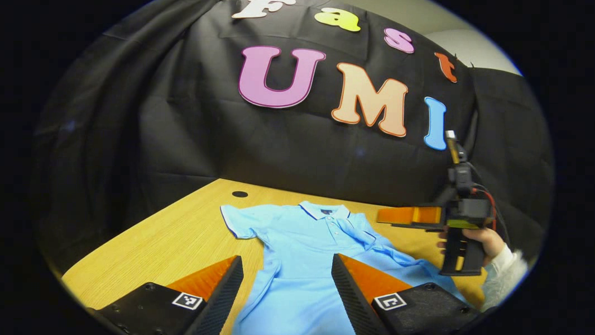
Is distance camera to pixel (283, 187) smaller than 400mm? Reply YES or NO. NO
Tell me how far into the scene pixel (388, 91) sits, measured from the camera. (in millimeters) 604mm
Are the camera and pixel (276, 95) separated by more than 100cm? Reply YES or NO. NO
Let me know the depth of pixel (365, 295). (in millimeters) 69mm
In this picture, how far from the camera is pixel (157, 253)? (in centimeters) 18.6cm
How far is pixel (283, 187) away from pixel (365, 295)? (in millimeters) 615mm
